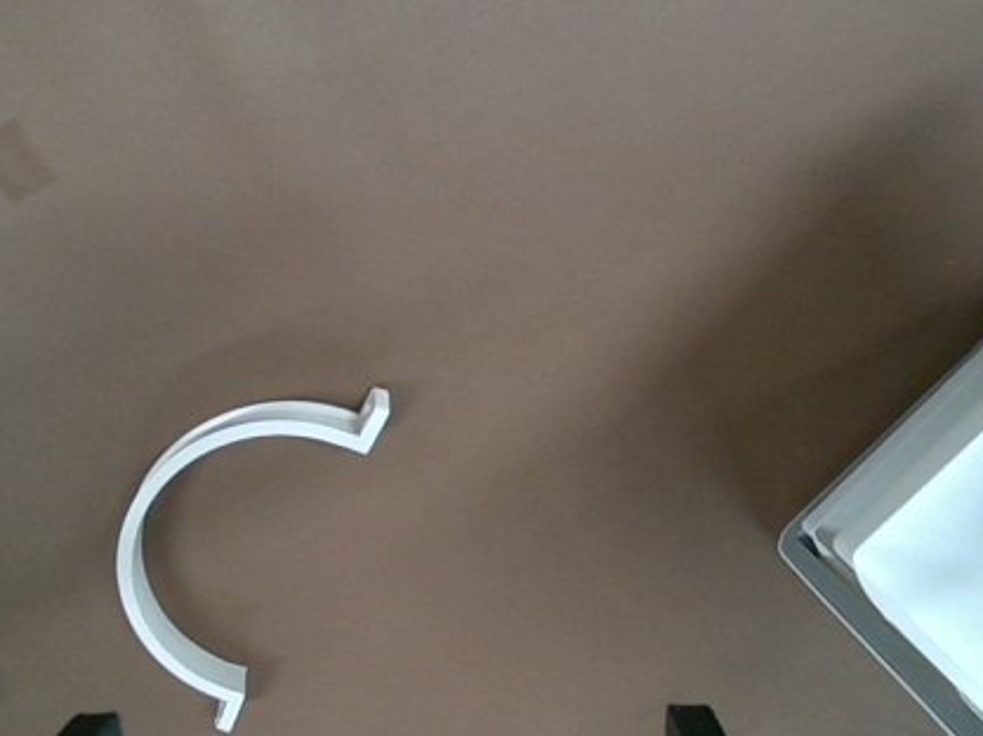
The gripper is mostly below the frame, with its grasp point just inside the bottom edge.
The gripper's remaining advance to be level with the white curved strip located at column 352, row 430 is 271mm.
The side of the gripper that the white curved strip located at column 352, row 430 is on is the left.
